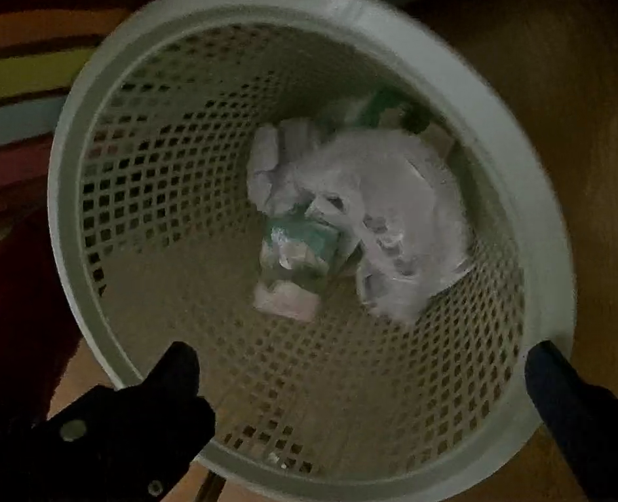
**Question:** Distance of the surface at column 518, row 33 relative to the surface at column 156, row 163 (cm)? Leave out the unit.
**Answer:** 31.3

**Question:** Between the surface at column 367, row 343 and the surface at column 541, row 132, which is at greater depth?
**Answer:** surface at column 541, row 132

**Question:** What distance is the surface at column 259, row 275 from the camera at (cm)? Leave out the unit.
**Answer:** 30.5

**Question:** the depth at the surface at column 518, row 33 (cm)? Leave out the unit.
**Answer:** 28.1

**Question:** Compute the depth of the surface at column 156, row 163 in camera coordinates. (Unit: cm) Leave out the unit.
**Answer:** 23.9

